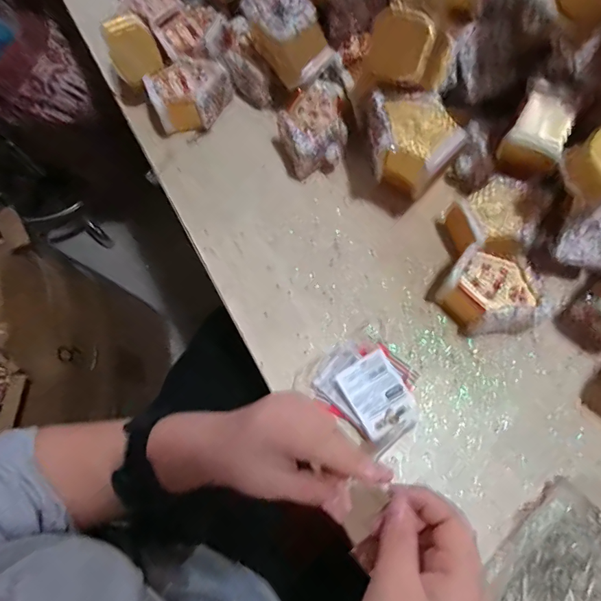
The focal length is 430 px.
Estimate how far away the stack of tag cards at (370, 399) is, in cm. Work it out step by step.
Edge pixels: (335, 348), (409, 430)
True size ≈ 9.1 cm
Size in pixels = √((409 − 335)² + (430 − 348)²) = 110 px
Distance = focal length × true size / size in pixels = 430 × 9.1 / 110 = 35.6 cm
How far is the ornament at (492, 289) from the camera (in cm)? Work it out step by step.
Edge pixels: (465, 249), (535, 325)
True size ≈ 8.8 cm
Size in pixels = √((535 − 465)² + (325 − 249)²) = 103 px
Distance = focal length × true size / size in pixels = 430 × 8.8 / 103 = 36.7 cm
